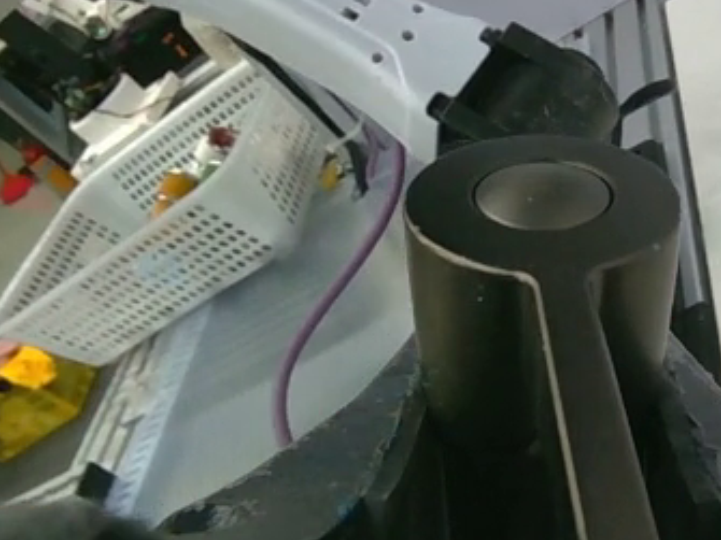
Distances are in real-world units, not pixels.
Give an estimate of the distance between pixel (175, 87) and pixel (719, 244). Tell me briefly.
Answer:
Close to 108.1 centimeters.
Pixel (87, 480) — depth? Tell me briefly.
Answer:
Looks like 78.3 centimeters.
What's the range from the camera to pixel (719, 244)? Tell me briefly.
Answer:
Looks like 47.4 centimeters.
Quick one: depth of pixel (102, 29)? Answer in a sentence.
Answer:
I'd say 134.4 centimeters.
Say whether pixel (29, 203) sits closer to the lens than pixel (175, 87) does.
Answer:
no
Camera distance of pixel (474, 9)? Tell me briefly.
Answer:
76.1 centimeters or so.
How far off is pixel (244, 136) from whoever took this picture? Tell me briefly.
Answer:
Around 79.0 centimeters.
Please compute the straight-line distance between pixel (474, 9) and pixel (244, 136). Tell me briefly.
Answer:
Close to 21.5 centimeters.
